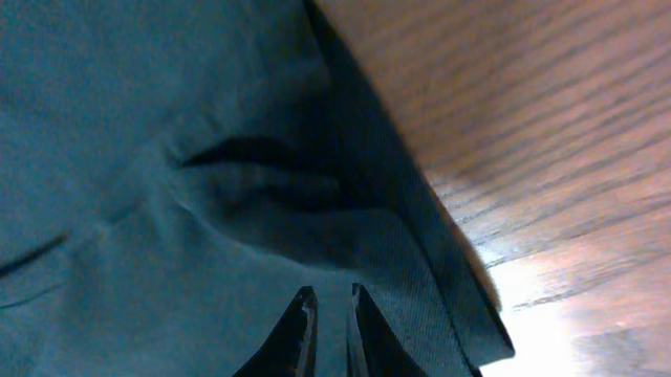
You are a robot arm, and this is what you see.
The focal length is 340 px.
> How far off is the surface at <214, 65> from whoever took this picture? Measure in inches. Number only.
4.3
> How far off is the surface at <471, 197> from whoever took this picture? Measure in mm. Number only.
104
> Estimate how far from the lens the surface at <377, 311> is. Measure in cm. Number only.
7.7
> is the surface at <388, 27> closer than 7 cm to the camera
no
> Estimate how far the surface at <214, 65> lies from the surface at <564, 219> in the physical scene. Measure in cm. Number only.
11.8
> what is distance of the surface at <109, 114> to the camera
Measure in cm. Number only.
12.4
